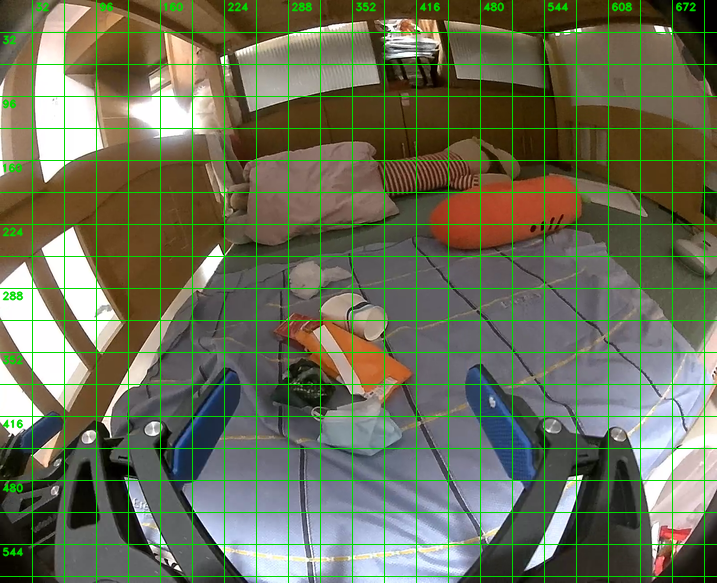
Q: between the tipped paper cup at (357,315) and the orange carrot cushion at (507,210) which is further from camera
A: The orange carrot cushion.
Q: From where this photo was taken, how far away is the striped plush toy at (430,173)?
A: 983 millimeters.
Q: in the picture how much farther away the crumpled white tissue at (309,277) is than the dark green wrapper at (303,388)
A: 217 millimeters.
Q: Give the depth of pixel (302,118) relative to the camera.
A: 1130 millimeters.
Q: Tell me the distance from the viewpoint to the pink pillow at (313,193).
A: 833 millimeters.
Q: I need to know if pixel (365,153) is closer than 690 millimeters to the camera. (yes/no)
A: No.
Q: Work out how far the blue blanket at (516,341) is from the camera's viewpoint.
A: 343 millimeters.
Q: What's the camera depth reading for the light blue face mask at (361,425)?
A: 261 millimeters.
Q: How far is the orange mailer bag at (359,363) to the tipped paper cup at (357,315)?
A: 78 millimeters.
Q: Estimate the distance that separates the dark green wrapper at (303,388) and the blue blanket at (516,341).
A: 297 millimeters.
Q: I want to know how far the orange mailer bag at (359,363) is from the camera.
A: 345 millimeters.
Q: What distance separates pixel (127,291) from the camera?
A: 439 millimeters.
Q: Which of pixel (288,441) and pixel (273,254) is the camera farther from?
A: Pixel (273,254).
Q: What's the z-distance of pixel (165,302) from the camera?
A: 564 millimeters.
